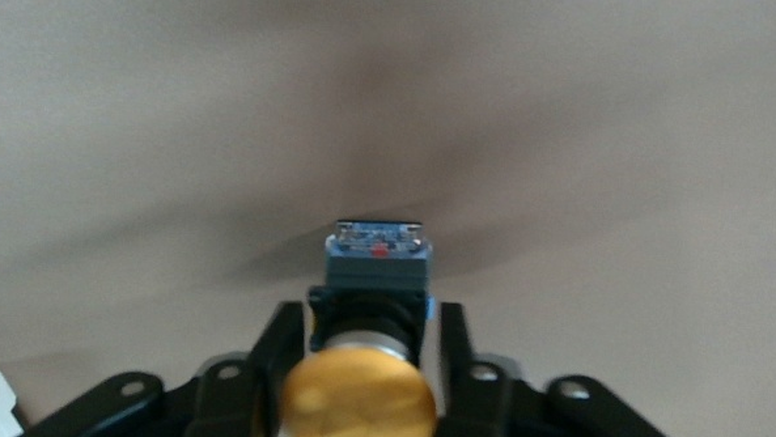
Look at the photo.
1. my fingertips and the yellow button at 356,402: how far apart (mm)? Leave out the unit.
44
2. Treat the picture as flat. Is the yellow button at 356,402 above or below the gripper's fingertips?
below
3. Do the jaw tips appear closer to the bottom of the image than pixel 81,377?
no
